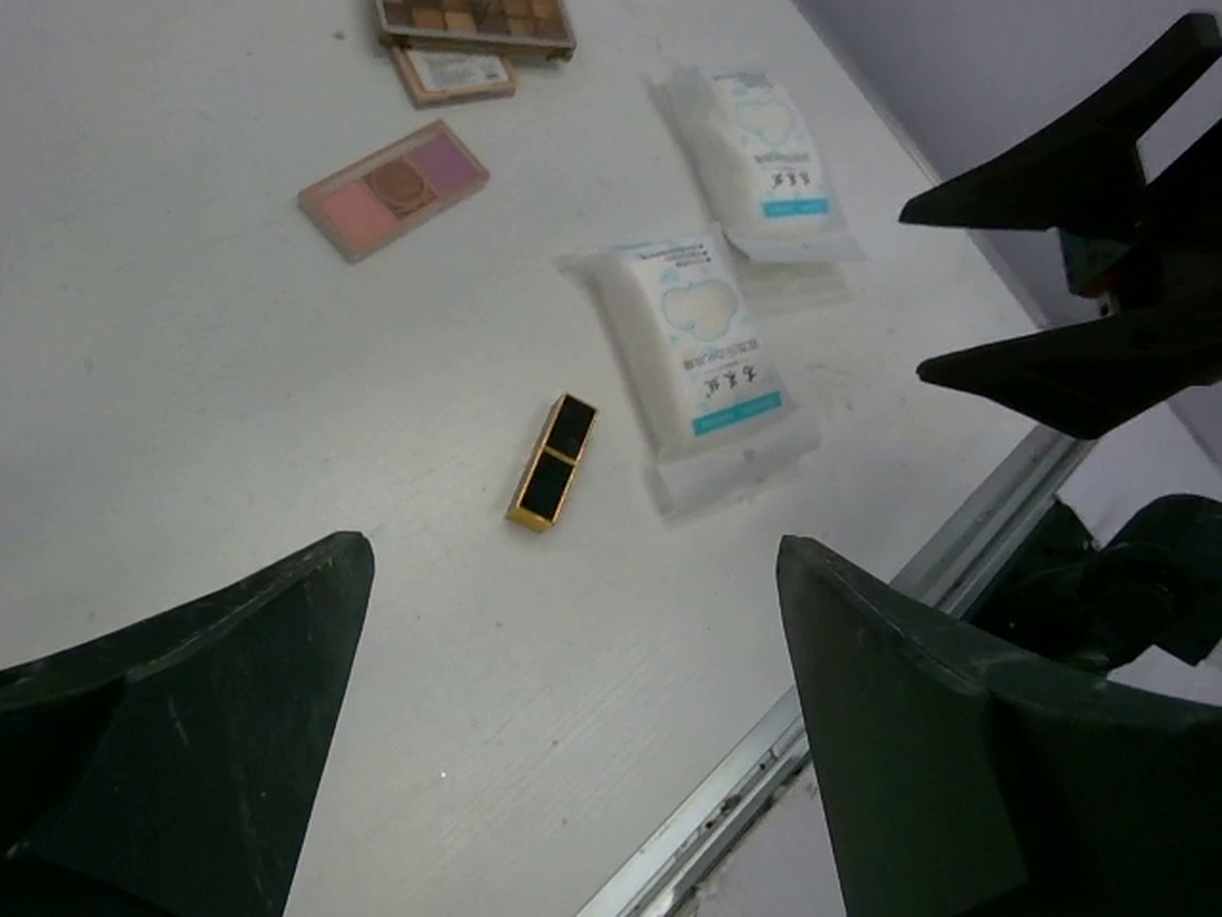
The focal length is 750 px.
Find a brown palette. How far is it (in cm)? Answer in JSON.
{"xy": [527, 29], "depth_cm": 48.4}
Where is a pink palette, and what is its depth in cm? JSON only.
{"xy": [401, 186], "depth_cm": 43.3}
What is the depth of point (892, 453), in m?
0.521
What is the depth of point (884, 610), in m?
0.100
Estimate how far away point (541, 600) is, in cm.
39.8
